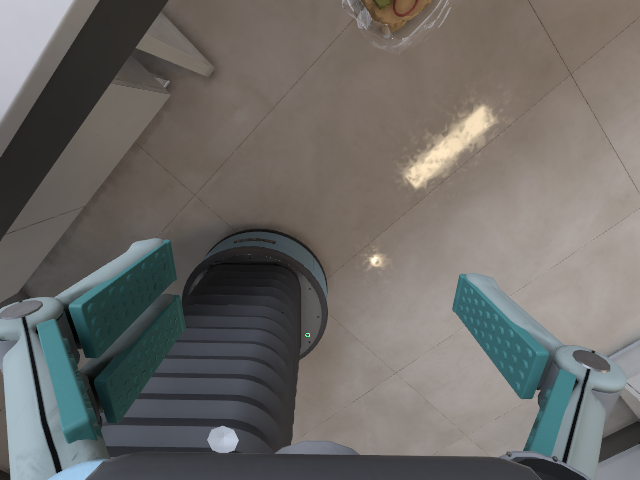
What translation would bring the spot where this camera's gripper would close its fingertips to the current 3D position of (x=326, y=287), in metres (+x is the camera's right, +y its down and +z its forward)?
(0.026, 0.163, 1.032)

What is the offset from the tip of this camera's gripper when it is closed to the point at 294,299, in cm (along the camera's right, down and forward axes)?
(-7.2, 14.9, 72.6)

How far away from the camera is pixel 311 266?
40.36 inches

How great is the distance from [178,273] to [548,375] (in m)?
1.327

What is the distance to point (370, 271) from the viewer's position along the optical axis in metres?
1.233

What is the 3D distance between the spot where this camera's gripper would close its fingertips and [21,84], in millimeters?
301

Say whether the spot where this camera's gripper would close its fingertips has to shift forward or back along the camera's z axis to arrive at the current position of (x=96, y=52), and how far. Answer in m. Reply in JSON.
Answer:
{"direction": "forward", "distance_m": 0.144}

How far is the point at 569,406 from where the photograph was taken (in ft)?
0.222

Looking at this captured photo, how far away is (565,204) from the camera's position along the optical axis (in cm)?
112.8

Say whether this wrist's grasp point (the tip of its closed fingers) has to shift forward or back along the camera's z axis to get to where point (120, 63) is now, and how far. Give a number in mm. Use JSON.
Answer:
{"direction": "forward", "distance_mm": 181}

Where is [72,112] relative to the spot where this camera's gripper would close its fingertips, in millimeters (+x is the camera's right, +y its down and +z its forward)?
(-257, -154, 181)

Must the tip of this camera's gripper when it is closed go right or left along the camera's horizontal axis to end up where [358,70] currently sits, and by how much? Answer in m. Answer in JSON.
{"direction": "right", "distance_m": 0.125}

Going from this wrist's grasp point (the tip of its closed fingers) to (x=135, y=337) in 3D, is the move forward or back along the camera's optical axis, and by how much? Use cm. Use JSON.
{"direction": "back", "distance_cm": 2.6}

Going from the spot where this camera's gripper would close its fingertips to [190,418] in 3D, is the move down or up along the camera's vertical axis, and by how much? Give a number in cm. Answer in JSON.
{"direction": "down", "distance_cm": 25.2}

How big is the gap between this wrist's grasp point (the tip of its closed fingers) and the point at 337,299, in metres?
1.178

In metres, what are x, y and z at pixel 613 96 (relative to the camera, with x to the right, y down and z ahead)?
(0.975, -0.477, 0.993)

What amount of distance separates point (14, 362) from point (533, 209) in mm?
1392

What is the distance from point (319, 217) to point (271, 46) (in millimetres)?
582

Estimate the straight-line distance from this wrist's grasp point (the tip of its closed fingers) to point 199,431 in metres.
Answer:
0.429

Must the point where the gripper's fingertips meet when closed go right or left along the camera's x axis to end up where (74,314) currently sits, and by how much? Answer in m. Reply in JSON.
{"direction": "left", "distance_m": 0.064}
